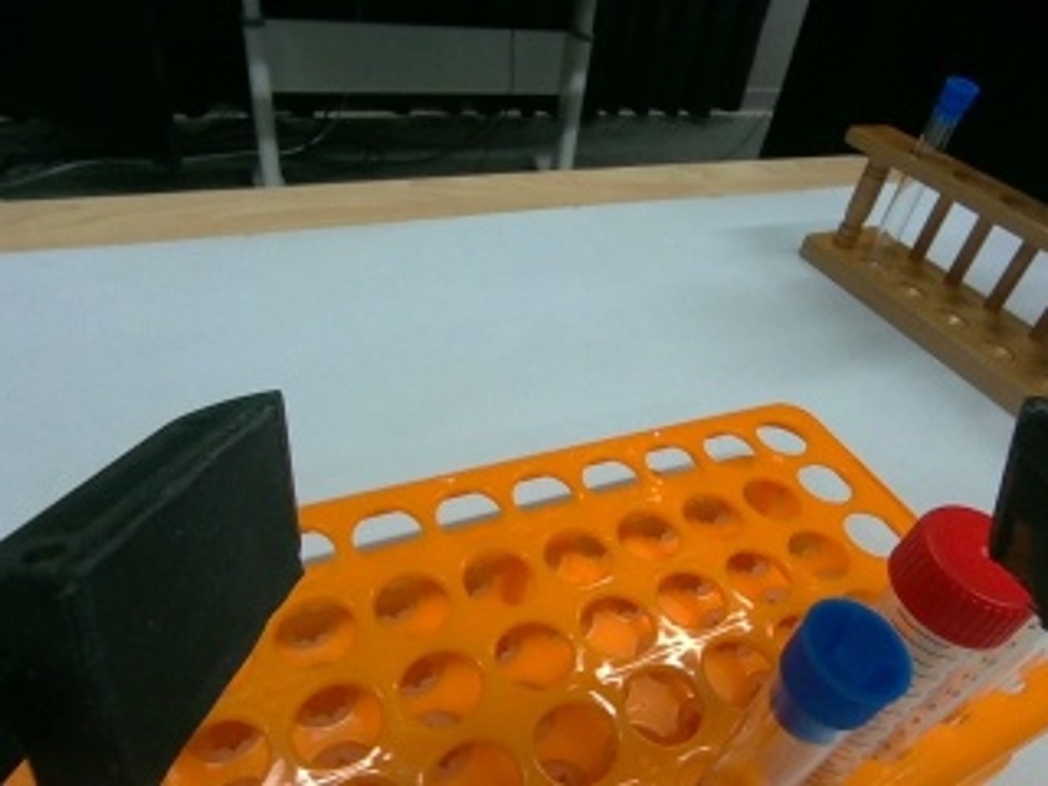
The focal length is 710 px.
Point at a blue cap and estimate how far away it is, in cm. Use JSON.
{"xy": [843, 663], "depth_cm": 10.0}
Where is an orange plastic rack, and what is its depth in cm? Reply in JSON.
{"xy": [525, 646], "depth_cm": 17.3}
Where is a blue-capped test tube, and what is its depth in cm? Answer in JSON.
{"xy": [961, 90], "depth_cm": 36.3}
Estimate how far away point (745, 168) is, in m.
0.63
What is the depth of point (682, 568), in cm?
19.3
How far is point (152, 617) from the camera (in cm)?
6.2
